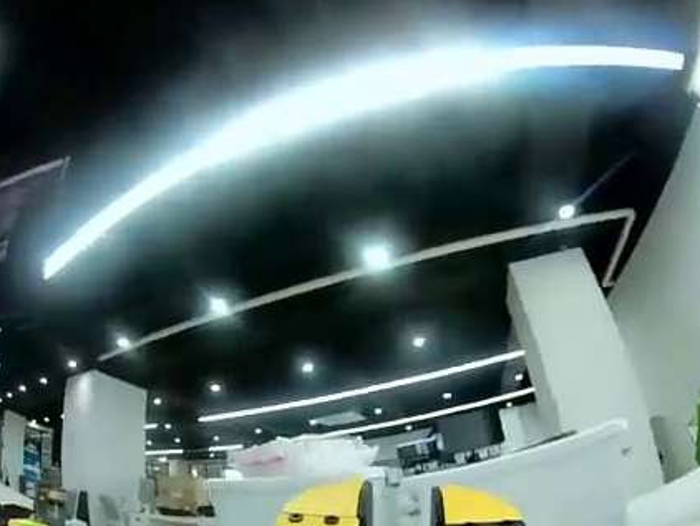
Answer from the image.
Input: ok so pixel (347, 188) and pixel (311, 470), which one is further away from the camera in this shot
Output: pixel (347, 188)
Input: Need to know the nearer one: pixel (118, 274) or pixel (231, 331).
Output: pixel (118, 274)
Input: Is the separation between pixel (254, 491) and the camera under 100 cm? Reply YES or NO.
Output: YES
